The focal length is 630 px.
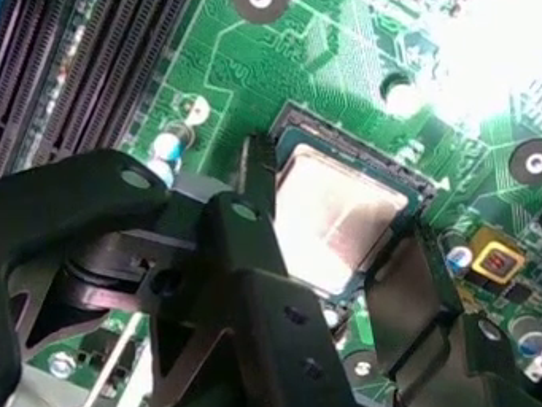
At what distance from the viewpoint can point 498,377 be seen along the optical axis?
102 mm

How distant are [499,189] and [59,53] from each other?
0.353 ft

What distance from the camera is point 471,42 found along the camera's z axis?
13.8cm

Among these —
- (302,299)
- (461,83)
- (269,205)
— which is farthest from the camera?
(461,83)

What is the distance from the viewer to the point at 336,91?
5.69 inches

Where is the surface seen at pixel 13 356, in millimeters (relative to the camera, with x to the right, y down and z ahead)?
(-27, 16, 66)

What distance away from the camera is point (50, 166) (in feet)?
0.331

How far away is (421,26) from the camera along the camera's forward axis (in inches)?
5.40

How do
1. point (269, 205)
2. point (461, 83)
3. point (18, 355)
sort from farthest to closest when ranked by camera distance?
point (461, 83) → point (269, 205) → point (18, 355)

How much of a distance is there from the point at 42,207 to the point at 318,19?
2.95 inches

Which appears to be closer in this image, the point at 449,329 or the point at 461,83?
the point at 449,329

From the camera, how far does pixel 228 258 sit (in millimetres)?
97

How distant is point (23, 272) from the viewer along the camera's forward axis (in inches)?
3.32

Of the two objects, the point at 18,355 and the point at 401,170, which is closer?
the point at 18,355

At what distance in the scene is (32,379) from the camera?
0.200 meters

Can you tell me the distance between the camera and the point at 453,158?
151 millimetres

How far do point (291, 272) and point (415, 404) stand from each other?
0.167ft

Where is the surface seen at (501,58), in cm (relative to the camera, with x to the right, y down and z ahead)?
(5.1, -3.2, 13.9)

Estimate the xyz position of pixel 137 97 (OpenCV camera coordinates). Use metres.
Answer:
(-0.030, -0.023, 0.144)

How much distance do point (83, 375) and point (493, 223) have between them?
0.409 feet

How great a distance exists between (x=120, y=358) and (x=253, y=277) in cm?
10.2

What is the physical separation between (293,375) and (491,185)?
97 millimetres
